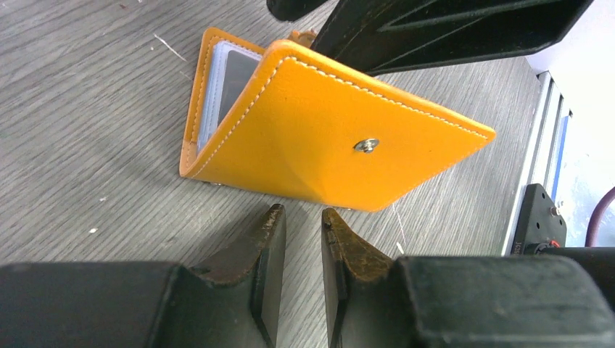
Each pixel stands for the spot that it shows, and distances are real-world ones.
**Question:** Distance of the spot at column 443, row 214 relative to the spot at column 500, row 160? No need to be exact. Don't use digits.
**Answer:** Twelve centimetres.

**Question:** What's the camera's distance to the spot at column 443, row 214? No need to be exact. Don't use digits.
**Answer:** Twenty-three centimetres.

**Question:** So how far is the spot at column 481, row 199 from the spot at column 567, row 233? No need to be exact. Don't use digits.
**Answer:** Seventeen centimetres.

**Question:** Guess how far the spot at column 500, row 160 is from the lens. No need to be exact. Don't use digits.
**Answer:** Thirty centimetres.

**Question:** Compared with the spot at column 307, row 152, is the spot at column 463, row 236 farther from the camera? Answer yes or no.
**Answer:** Yes.

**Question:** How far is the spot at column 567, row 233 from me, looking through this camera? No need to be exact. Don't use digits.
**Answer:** Thirty-five centimetres.

